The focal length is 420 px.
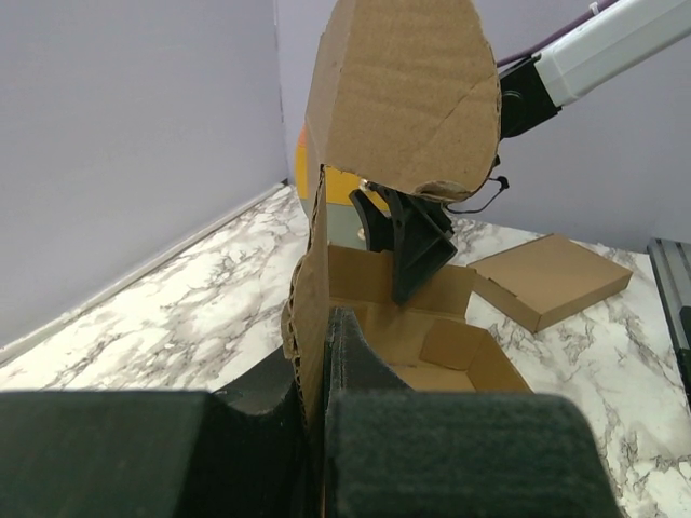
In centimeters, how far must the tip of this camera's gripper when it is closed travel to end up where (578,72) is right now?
36.0

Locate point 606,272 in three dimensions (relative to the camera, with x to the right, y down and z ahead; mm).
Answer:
(366, 11, 597)

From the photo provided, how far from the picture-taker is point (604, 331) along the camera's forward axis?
540mm

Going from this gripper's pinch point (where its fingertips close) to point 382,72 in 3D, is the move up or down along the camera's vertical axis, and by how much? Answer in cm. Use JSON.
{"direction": "up", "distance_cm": 6.3}

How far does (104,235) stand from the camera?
0.60 metres

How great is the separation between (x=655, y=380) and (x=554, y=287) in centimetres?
15.4

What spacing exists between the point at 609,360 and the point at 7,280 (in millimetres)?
722

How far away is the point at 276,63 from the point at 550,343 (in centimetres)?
73.6

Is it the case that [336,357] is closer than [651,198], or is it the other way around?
[336,357]

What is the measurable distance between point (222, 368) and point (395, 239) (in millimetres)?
245

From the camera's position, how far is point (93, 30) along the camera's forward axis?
1.714 feet

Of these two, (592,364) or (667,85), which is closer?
(592,364)

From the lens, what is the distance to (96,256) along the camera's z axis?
598 millimetres

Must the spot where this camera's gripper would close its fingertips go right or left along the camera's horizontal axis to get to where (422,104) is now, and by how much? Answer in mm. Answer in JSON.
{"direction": "right", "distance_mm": 24}

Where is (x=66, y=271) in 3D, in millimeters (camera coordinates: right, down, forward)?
(-380, 9, 563)

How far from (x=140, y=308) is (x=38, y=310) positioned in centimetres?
12.2

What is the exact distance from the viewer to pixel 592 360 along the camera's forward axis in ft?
1.62

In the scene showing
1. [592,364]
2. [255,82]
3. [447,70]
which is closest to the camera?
[447,70]

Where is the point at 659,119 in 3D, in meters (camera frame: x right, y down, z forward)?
(0.483, -0.227, 0.652)

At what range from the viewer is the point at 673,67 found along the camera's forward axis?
24.17 inches

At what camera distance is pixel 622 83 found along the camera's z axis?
649 mm

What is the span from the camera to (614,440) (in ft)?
1.33

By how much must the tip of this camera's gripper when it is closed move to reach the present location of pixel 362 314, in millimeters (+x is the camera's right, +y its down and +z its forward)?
(21, 34, 296)

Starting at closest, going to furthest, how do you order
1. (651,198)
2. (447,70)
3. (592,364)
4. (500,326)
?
(447,70)
(592,364)
(500,326)
(651,198)

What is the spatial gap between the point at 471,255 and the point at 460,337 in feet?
0.93

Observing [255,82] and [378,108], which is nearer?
[378,108]

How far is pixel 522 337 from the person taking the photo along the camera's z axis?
1.739ft
